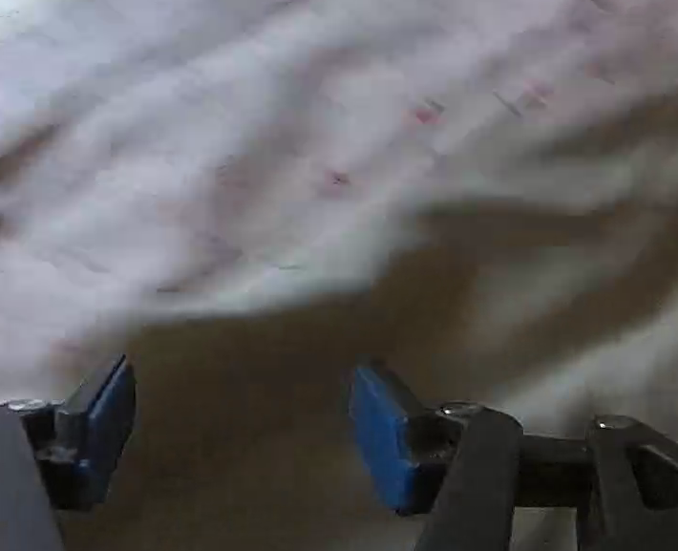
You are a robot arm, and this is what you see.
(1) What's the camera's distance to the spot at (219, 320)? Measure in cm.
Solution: 19.8 cm
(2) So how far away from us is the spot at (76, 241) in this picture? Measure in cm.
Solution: 27.1 cm
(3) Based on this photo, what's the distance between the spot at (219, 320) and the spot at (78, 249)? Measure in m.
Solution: 0.099 m
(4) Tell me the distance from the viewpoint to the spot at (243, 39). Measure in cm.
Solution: 35.7 cm
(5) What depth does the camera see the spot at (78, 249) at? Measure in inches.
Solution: 10.5 in
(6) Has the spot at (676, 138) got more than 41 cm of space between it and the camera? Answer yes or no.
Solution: no
